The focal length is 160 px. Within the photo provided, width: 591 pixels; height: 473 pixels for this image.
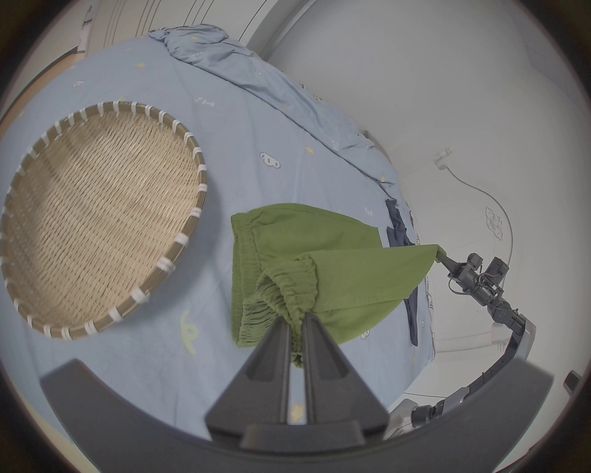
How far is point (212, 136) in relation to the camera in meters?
0.261

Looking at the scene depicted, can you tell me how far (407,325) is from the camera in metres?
0.492

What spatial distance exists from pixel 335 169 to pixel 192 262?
19.91 inches

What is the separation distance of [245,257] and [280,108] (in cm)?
52.5

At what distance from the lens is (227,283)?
201mm

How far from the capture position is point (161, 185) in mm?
172

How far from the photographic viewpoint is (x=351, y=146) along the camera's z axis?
619mm

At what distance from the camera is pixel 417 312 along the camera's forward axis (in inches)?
23.60

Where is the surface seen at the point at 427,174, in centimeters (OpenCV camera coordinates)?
(108.7, -50.9, 101.8)

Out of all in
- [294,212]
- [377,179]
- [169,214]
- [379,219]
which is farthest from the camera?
[377,179]

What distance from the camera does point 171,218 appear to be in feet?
0.560

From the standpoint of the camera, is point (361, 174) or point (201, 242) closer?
point (201, 242)

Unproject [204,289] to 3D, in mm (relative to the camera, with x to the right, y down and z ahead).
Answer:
(-115, 67, 180)

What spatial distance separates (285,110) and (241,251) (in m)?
0.525

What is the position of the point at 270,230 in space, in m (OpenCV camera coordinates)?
(-0.041, -0.010, 0.256)

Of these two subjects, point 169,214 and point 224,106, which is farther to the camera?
point 224,106

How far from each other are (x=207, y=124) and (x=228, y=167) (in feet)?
0.398

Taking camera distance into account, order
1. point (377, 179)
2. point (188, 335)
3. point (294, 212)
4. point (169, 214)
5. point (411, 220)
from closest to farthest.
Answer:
point (188, 335)
point (169, 214)
point (294, 212)
point (377, 179)
point (411, 220)

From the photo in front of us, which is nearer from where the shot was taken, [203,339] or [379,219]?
[203,339]

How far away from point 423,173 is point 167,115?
5.191ft

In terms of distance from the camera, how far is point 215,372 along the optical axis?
0.147 m

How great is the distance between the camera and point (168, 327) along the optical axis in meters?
0.137

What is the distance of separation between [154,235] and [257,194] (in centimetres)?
17.9
